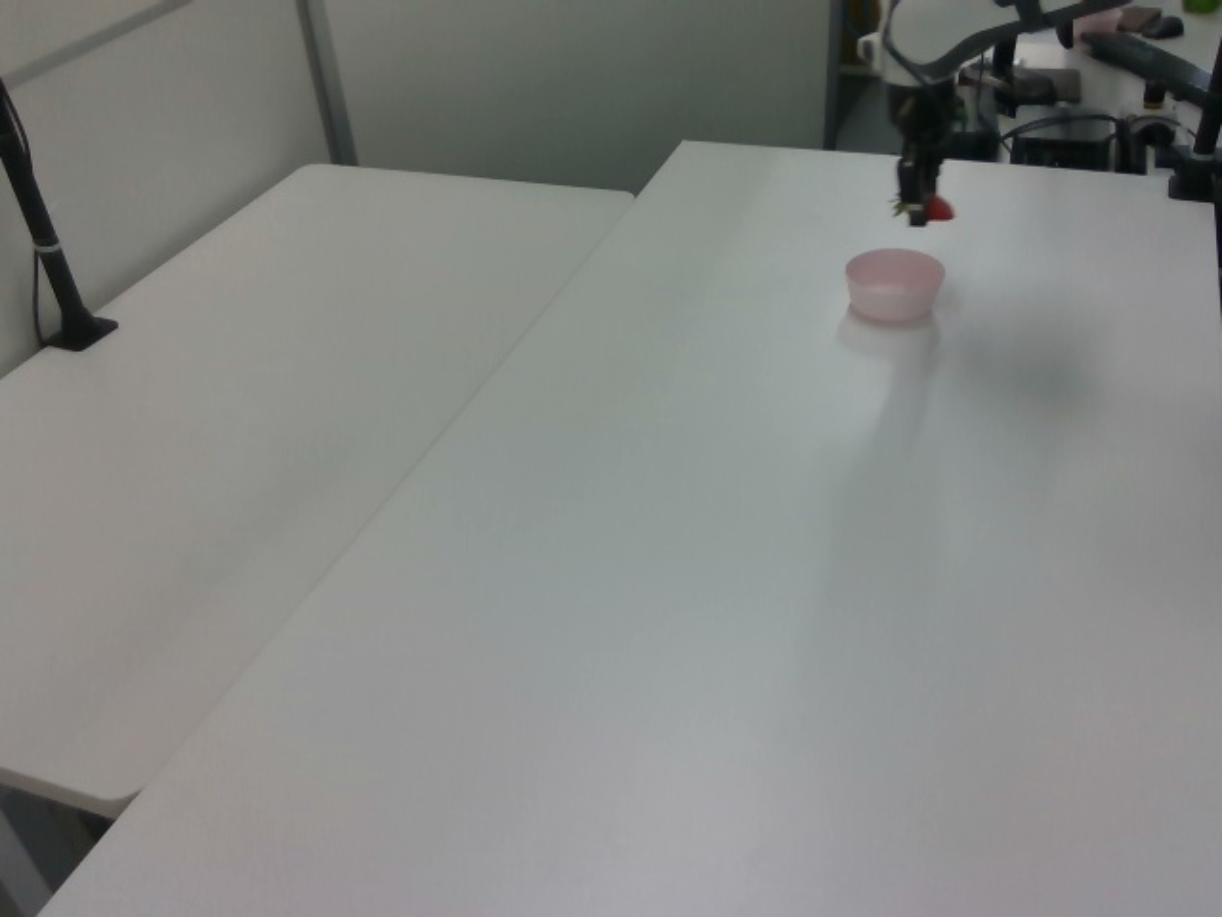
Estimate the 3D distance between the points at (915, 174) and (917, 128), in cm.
5.0
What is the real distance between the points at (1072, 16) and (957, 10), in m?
0.105
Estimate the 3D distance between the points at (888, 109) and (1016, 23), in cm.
26.4
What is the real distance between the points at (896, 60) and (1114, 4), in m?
0.286
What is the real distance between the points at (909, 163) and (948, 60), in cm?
19.6
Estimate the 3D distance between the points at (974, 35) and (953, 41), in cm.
2.0
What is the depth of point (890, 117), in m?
1.318
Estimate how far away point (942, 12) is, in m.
1.091
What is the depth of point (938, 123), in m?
1.296
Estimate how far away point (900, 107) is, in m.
1.296
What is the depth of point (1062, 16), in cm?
103.0
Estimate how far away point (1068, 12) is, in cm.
102.4
